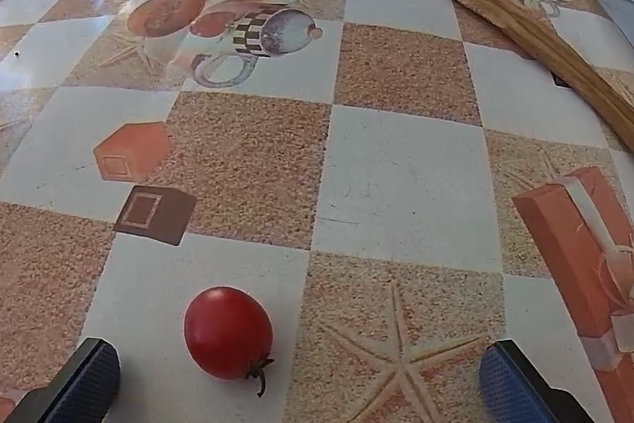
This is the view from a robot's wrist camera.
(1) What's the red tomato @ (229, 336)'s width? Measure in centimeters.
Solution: Around 2.3 cm across.
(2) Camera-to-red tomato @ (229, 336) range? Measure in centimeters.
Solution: That's 10.0 cm.
